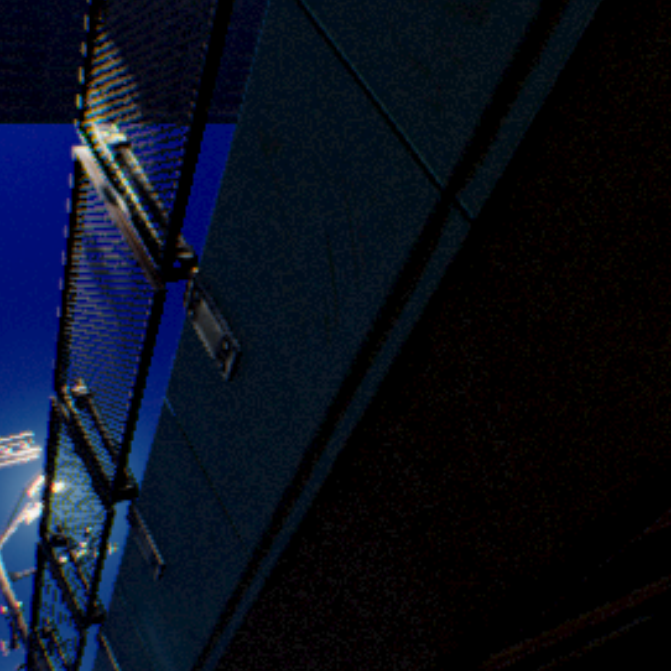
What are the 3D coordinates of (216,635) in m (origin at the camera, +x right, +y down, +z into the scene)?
(-0.81, 2.13, 5.54)

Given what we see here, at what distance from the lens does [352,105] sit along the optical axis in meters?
3.13

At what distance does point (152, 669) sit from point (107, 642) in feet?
3.90

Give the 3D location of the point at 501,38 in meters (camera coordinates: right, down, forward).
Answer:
(0.52, -0.88, 2.46)

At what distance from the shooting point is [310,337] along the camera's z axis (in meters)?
3.69

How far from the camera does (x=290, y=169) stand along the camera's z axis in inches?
141

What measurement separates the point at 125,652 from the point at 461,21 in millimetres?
6784

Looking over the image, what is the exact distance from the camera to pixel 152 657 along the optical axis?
22.5 feet

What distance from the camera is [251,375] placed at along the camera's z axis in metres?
4.26

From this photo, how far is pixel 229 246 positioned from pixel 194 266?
0.59 meters

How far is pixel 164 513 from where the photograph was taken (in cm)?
580

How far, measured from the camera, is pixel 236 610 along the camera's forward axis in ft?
16.9

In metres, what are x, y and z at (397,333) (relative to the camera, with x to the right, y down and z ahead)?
(0.26, 0.00, 3.19)

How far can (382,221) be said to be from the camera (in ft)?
10.2

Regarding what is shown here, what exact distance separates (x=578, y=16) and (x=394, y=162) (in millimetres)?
897

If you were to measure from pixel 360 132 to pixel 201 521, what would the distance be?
306 cm

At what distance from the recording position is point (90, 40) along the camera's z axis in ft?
15.5
